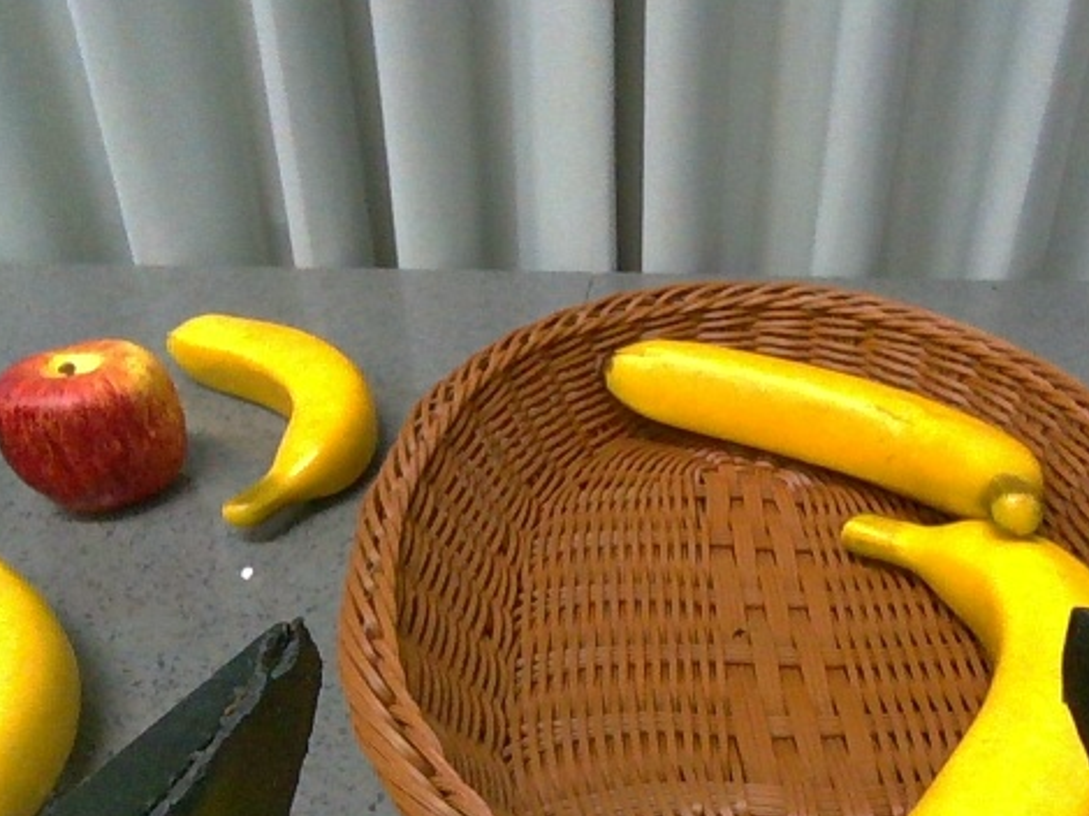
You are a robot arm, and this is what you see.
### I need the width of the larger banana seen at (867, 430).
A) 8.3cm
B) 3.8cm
B

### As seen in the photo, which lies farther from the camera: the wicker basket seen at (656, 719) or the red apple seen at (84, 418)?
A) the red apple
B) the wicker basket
A

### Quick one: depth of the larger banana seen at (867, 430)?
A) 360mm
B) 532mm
A

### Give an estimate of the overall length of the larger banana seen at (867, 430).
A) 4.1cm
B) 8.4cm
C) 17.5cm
C

